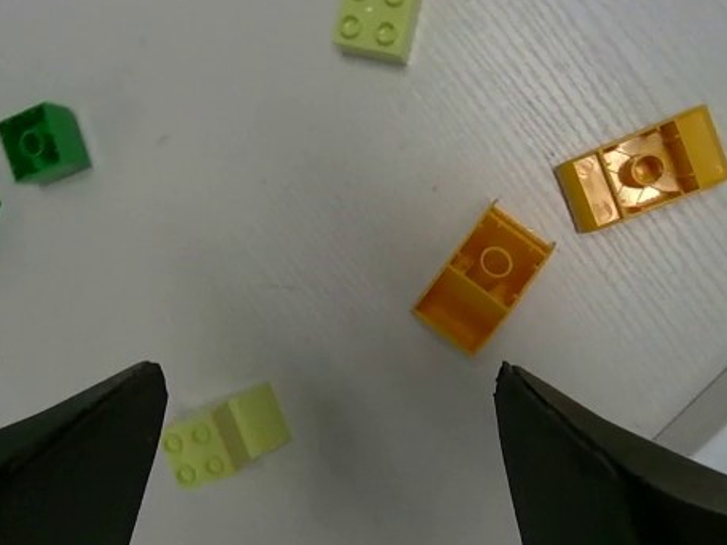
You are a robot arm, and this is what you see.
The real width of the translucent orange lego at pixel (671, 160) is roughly 1.2 inches.
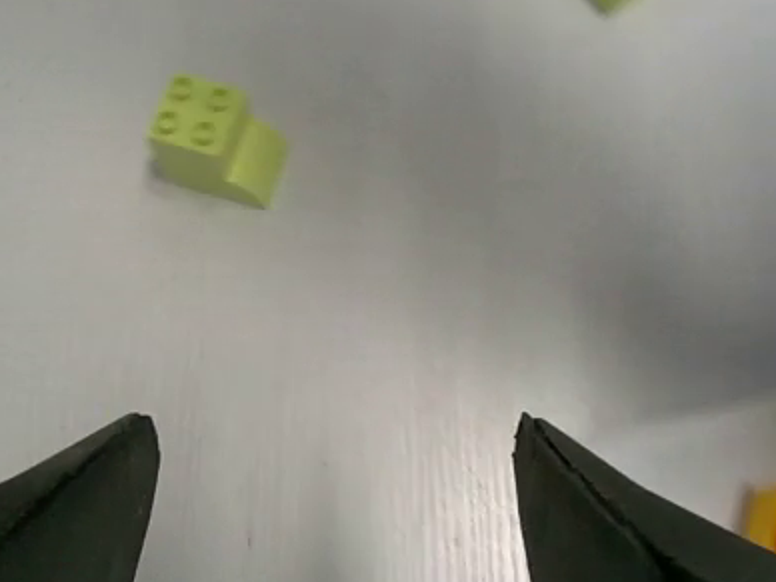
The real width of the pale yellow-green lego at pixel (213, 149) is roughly 2.2 inches.
